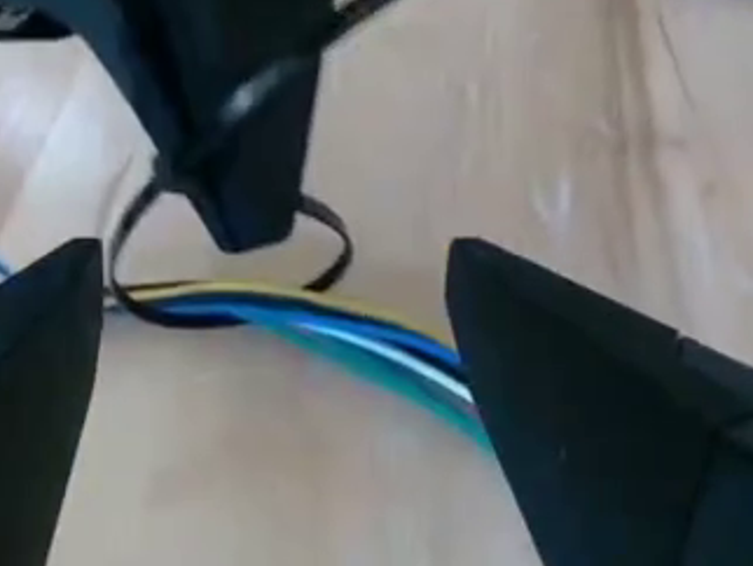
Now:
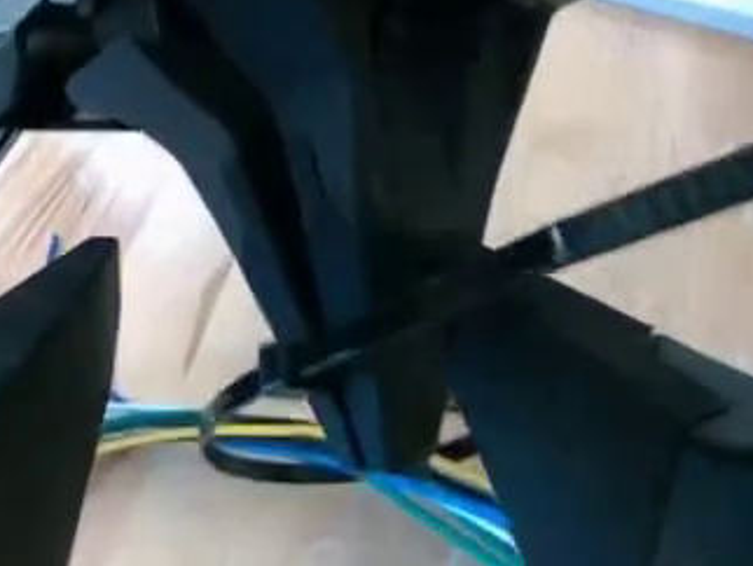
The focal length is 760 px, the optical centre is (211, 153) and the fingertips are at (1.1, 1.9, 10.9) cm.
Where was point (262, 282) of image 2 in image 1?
[152, 120]
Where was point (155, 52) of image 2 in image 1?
out of view
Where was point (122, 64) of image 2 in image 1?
out of view
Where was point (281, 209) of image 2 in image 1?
[164, 68]
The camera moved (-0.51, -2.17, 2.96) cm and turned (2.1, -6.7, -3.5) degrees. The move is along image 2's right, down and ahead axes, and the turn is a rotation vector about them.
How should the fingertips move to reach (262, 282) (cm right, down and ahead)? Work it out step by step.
Same point in image 1: (152, 120)
Lens distortion: small
Without the rotation = (152, 120) rotated by (-2.1, 6.7, 3.5) degrees = (242, 147)
Shift in y = 147 − 282 = -135 px
Pixels from centre = 147 − 153 = -6 px
Depth = (focal length × move down − pixels from centre × move ahead) ÷ shift = (760 × (-2.17) − (-6) × 2.96) ÷ (-135) = (-1649.2 − (-17.76)) ÷ (-135) = -1631.44 ÷ (-135) = 12.1 cm
Right of the camera = (x − centre x) × depth ÷ focal length = (262 − 211) × 12.1 ÷ 760 = 0.8 cm
Down from the camera = (y − centre y) × depth ÷ focal length = (282 − 153) × 12.1 ÷ 760 = 2.1 cm
From the fingertips = (right, down, depth) − fingertips = (0.8, 2.1, 12.1) − (1.1, 1.9, 10.9) = (-0.3, 0.2, 1.2) cm
Between the fingers? maybe
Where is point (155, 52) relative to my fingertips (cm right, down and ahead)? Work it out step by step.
Same point in image 1: out of view, so can't triangulate
Estimated depth ≈ 12.2 cm
Right of the camera = (x − centre x) × depth ÷ focal length = (155 − 211) × 12.2 ÷ 760 = -0.9 cm
Down from the camera = (y − centre y) × depth ÷ focal length = (52 − 153) × 12.2 ÷ 760 = -1.6 cm
From the fingertips = (right, down, depth) − fingertips = (-0.9, -1.6, 12.2) − (1.1, 1.9, 10.9) = (-2.0, -3.5, 1.3) cm
Between the fingers? no
